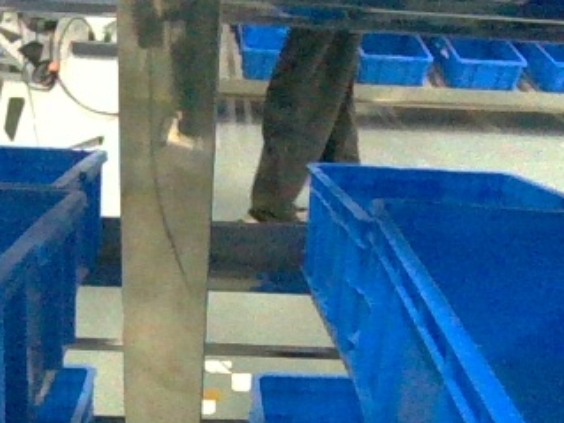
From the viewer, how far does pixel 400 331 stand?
1.701ft

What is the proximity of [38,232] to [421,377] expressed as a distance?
0.312 metres

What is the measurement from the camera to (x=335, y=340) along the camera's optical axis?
0.774 metres

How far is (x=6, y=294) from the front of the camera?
1.419 ft

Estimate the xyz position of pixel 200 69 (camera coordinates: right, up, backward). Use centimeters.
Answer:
(-3.2, 5.4, -28.4)

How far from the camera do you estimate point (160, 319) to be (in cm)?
31.6

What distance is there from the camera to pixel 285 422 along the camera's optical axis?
1160 millimetres

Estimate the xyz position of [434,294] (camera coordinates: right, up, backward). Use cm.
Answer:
(9.9, -5.5, -47.1)

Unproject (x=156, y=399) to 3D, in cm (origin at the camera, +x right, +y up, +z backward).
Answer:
(-6.1, -9.1, -33.5)

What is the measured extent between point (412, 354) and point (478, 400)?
12.8 cm

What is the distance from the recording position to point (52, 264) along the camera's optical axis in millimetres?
605

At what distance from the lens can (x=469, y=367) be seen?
0.377 m

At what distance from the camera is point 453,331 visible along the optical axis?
1.371ft

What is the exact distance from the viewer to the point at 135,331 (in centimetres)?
31.9

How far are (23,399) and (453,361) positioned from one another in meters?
0.317

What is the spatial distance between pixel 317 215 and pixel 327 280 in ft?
0.348

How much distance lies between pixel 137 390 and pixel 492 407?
0.556 ft
